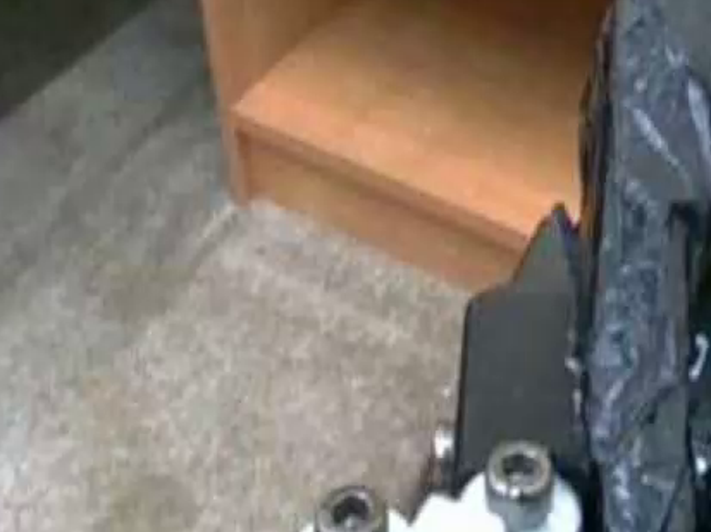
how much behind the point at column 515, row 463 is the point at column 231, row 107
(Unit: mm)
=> Just about 564 millimeters.
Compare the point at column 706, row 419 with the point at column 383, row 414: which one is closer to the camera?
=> The point at column 706, row 419 is nearer.
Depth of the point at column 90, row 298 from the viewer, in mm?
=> Its depth is about 649 millimeters.
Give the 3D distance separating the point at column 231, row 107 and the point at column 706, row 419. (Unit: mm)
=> Looks like 586 millimeters.
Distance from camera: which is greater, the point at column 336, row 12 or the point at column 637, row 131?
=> The point at column 336, row 12 is the farther one.
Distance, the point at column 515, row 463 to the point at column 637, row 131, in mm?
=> Straight line: 36 millimeters.
